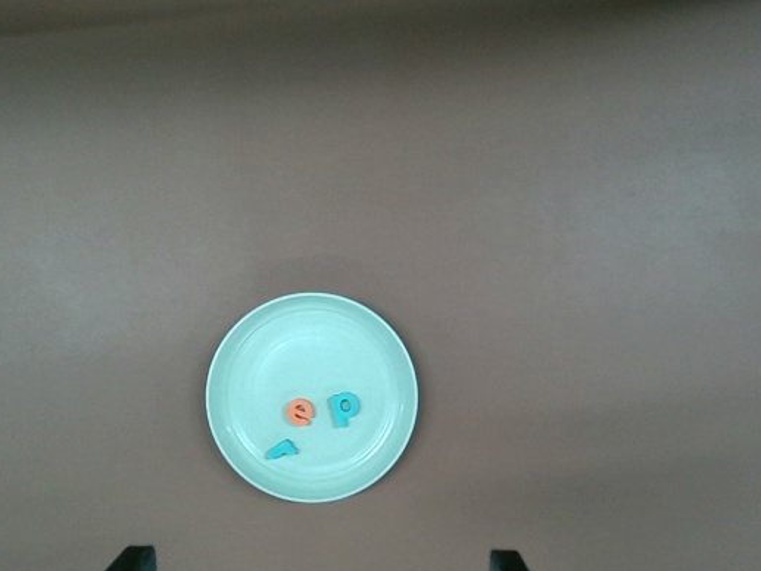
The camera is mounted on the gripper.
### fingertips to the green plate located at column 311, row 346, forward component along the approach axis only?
394 millimeters

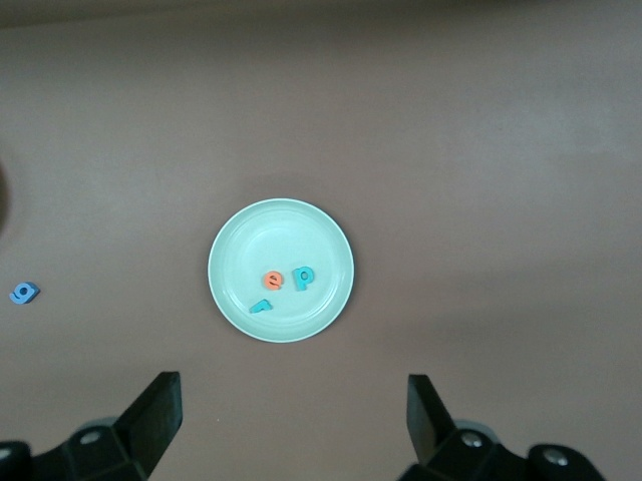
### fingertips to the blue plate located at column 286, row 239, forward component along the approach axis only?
389 millimeters

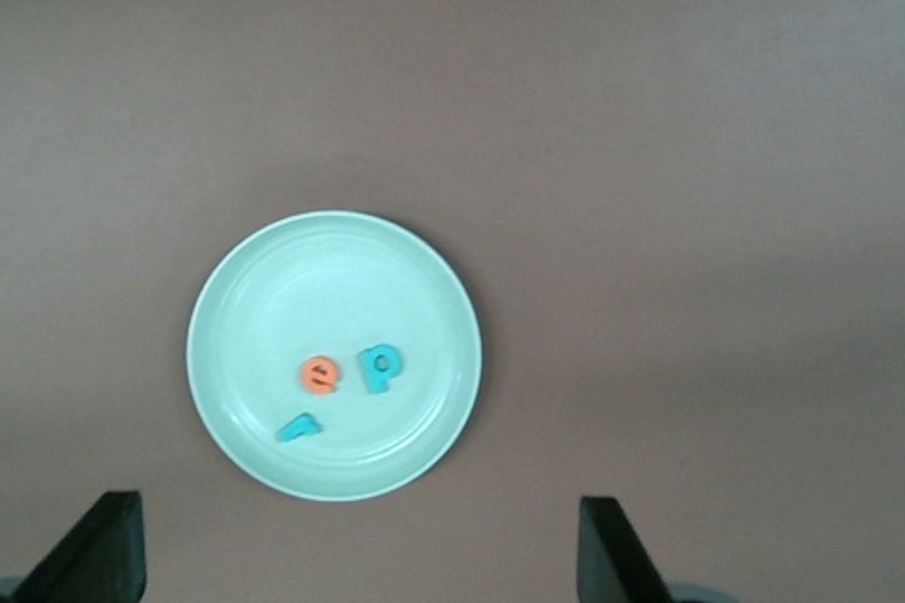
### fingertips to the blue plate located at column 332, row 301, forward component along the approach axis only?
357 millimeters

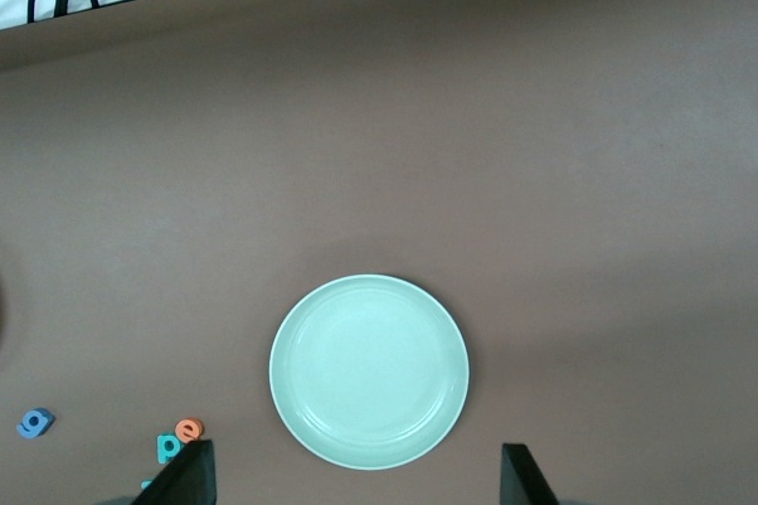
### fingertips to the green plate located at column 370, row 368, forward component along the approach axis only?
334 millimeters

